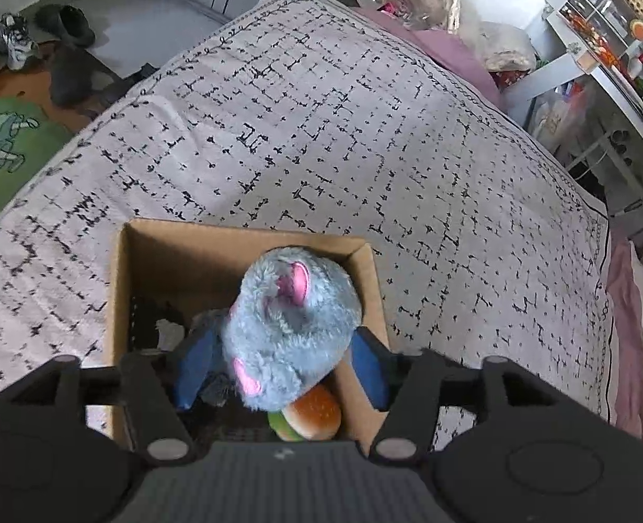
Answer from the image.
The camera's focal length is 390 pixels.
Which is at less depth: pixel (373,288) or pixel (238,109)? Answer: pixel (373,288)
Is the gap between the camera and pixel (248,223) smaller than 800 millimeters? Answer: Yes.
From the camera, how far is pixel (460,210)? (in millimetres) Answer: 465
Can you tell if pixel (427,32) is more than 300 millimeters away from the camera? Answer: Yes.
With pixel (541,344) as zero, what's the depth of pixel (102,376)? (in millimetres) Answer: -334
